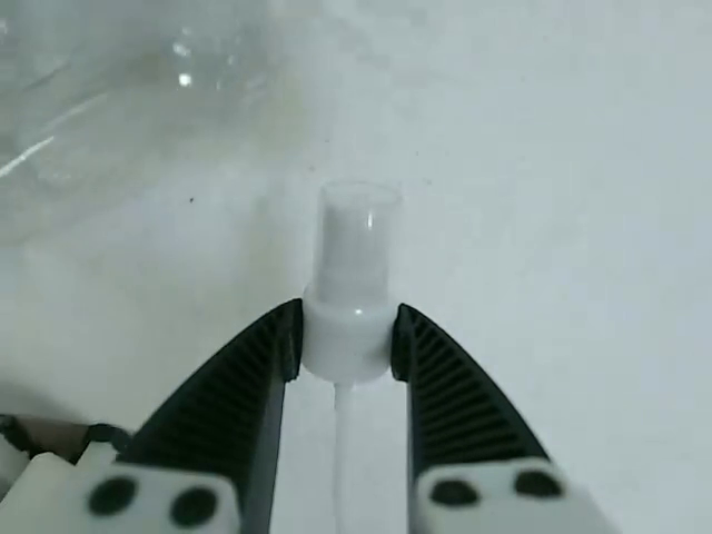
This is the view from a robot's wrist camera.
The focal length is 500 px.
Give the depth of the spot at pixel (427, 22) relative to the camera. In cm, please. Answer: About 16.0 cm.
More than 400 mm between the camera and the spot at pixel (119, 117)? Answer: No.
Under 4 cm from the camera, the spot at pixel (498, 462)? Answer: No.
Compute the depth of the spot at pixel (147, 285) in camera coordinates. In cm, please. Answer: About 21.1 cm.
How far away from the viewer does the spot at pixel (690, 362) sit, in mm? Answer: About 210 mm.
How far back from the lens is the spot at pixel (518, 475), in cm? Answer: About 7.9 cm.
